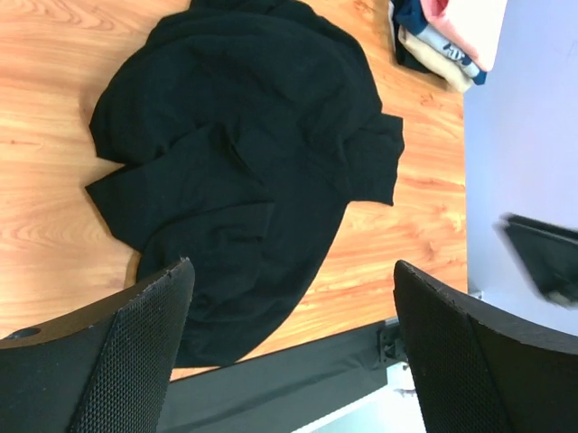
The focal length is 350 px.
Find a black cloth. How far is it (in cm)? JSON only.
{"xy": [247, 128], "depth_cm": 45.4}
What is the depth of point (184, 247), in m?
0.393
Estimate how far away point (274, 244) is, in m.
0.480
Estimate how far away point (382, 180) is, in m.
0.628
